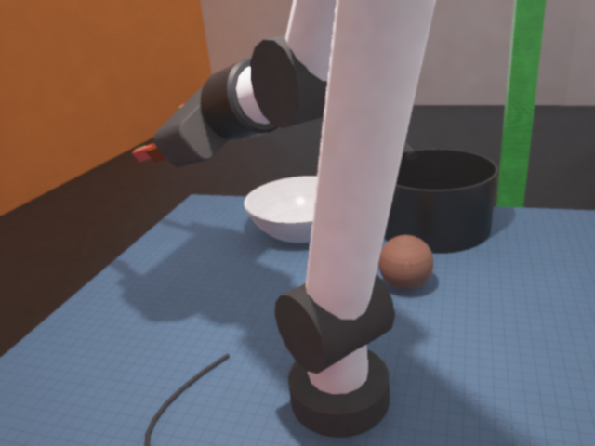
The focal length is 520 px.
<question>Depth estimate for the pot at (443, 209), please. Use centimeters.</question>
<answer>The camera is separated from the pot at (443, 209) by 68.5 cm.</answer>
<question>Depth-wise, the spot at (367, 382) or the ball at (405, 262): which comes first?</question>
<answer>Weighing the spot at (367, 382) against the ball at (405, 262) for camera distance, the nearer is the spot at (367, 382).</answer>
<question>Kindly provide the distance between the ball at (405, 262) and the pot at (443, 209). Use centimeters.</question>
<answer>The distance separating the ball at (405, 262) and the pot at (443, 209) is roughly 12.0 cm.</answer>
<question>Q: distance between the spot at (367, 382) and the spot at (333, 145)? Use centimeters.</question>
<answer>As the crow flies, the spot at (367, 382) to the spot at (333, 145) is 23.6 cm.</answer>
